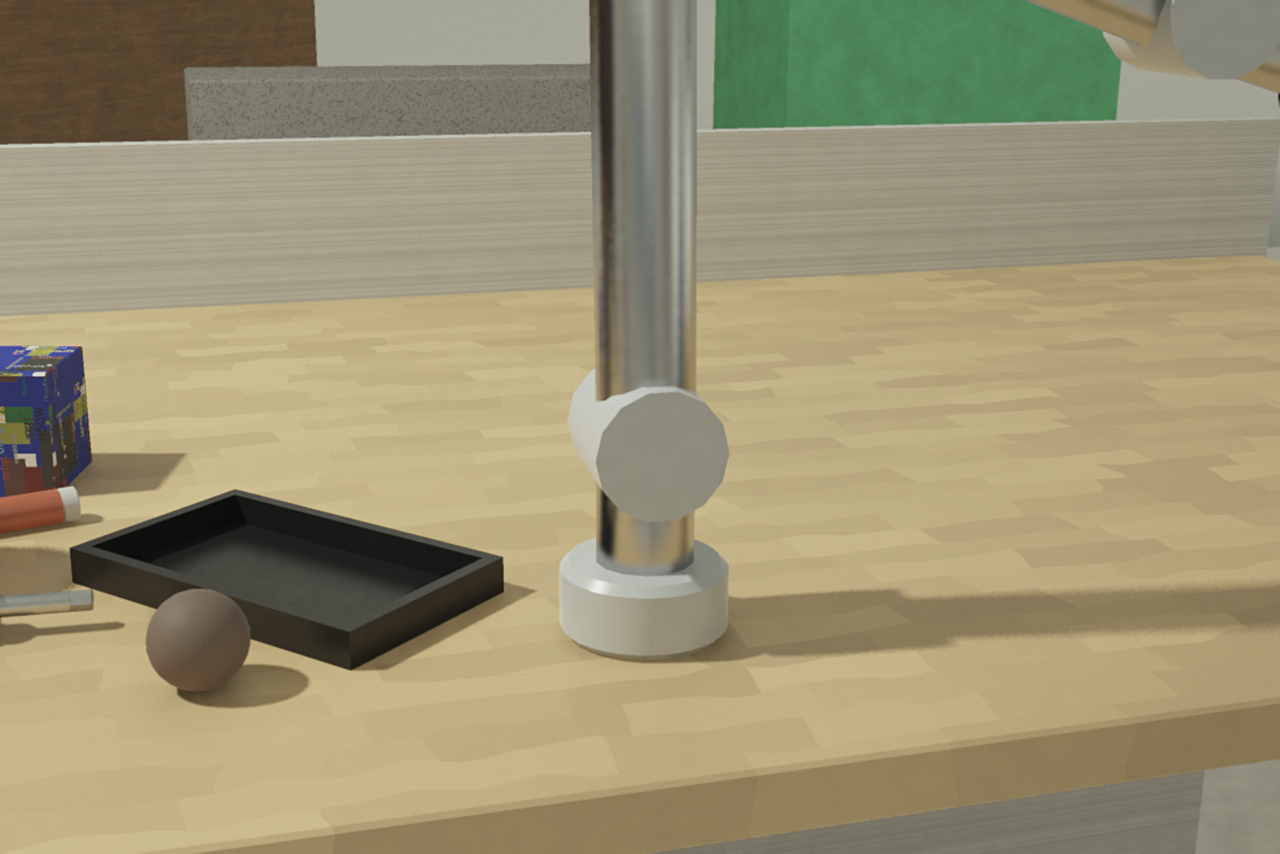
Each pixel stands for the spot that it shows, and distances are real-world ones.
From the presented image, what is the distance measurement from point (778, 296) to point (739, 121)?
241.3cm

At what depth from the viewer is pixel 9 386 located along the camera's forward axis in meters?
0.91

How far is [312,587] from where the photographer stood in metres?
0.80

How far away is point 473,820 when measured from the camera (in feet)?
1.98

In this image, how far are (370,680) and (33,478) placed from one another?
325 millimetres

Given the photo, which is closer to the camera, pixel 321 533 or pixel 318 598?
pixel 318 598

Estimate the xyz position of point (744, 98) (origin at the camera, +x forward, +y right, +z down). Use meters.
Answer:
(3.782, 0.240, -0.754)

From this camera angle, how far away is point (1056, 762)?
0.68m

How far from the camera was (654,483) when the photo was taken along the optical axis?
711mm

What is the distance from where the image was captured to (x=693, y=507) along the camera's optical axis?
71.8 centimetres

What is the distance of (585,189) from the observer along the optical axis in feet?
4.88

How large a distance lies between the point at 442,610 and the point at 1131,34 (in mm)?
413

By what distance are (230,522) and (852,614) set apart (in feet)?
1.11

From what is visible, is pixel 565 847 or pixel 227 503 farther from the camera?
pixel 227 503

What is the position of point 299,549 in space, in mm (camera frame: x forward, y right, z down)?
(850, -176, 63)

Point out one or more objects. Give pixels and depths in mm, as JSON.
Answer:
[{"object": "ball", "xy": [198, 640], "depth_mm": 674}]

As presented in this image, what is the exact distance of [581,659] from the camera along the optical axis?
0.73 m

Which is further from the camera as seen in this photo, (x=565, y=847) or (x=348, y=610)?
(x=348, y=610)
